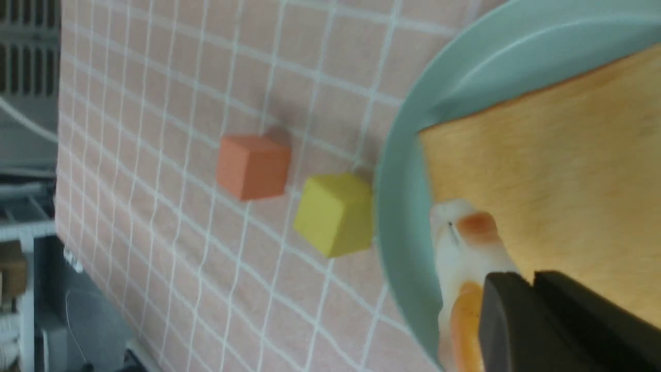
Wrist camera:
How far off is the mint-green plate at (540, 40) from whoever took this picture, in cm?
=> Approx. 20.1 cm
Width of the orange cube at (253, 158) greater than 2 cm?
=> Yes
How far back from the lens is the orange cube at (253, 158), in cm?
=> Approx. 30.5 cm
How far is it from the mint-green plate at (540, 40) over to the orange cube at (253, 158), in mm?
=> Approx. 181 mm
